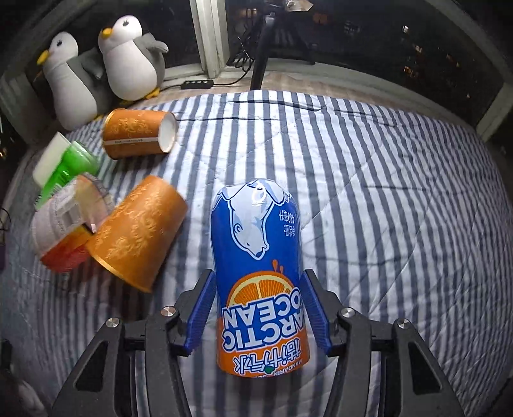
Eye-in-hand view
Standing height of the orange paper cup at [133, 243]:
2.7 inches
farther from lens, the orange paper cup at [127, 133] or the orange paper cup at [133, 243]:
The orange paper cup at [127, 133]
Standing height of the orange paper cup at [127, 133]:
2.6 inches
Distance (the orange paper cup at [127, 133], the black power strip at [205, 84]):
8.4 inches
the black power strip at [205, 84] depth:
12.1 inches
